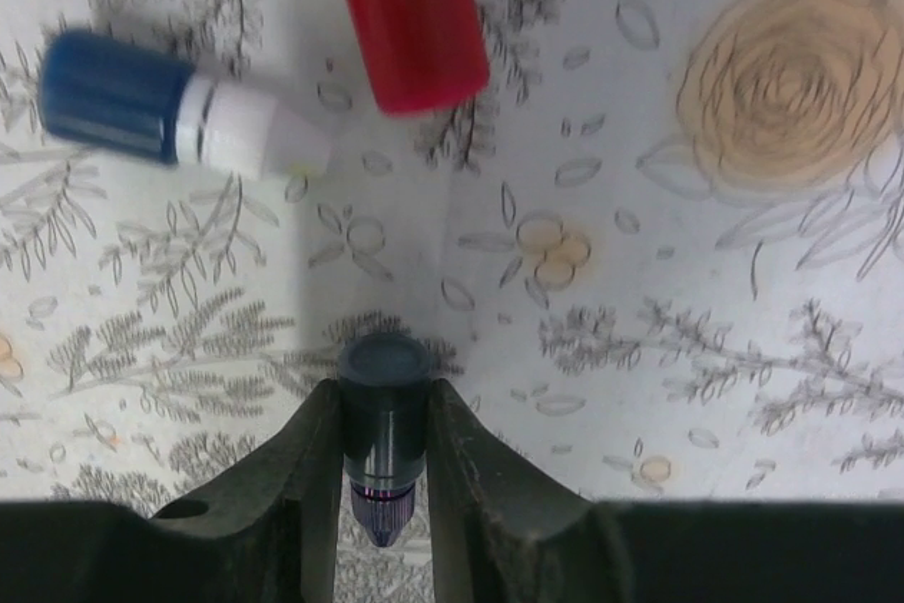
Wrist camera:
Question: What's the grasp width for the blue cap seen at (115,83)? (Unit: inches)
Answer: 0.9 inches

Question: distance the blue cap seen at (115,83) and the small red bottle seen at (414,12)
(Unit: inches)
Answer: 2.1 inches

Question: Looking at this photo, what's the depth of the small red bottle? (Unit: inches)
Answer: 3.8 inches

